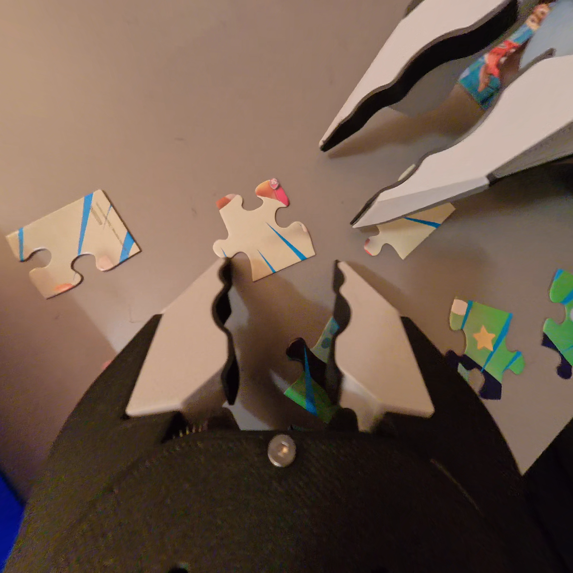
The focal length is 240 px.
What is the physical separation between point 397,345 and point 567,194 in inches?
8.76

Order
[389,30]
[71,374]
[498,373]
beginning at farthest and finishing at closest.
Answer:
[389,30], [498,373], [71,374]

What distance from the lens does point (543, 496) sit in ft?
0.598

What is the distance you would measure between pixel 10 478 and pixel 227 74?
273mm

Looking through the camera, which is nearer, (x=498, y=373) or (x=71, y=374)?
(x=71, y=374)

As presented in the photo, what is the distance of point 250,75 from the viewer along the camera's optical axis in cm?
16.9

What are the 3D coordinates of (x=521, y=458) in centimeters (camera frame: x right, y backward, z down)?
(15.1, -15.5, 11.1)

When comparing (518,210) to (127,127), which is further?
(518,210)

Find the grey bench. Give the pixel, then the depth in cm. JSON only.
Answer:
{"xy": [155, 93], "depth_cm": 16.1}

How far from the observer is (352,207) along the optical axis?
0.542 feet

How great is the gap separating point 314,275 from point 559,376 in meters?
0.182

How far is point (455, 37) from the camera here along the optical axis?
3.95 inches

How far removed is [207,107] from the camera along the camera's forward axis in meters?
0.163

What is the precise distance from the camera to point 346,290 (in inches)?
4.19

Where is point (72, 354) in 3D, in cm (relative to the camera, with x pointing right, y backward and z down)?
(-12.2, -13.7, 3.9)

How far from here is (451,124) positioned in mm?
180

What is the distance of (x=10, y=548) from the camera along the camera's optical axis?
0.110m

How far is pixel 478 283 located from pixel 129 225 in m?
0.235
